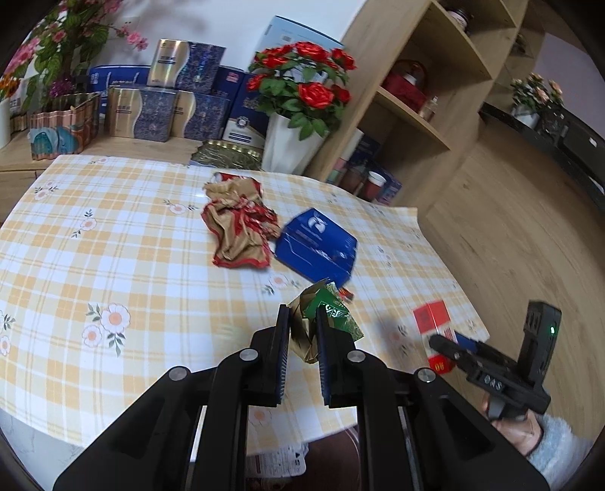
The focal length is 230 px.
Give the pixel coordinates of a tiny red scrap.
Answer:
(346, 295)

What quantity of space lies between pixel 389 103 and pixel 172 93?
65.0 centimetres

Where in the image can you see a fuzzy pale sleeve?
(559, 449)

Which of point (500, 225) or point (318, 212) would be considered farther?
point (500, 225)

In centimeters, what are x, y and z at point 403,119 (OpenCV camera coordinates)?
(46.3, -59.5, 85.9)

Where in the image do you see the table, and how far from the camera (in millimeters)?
(113, 246), 255 millimeters

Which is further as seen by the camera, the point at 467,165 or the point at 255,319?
the point at 467,165

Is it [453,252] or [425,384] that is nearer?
[425,384]

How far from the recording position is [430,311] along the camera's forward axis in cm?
23.1

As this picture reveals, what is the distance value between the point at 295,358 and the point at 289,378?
30mm

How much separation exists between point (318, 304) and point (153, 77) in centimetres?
77.0

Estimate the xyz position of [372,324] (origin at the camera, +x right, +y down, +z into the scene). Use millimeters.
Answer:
(121, 125, 370)

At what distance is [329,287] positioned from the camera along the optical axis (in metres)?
0.131

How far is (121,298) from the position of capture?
0.216 metres

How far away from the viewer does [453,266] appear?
30.02 inches

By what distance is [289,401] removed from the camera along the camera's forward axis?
0.743 feet

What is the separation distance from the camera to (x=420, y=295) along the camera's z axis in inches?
19.76

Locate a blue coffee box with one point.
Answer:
(317, 246)

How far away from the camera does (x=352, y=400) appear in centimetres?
6.6

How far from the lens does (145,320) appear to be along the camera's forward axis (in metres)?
0.217

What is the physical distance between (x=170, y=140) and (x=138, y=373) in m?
0.685
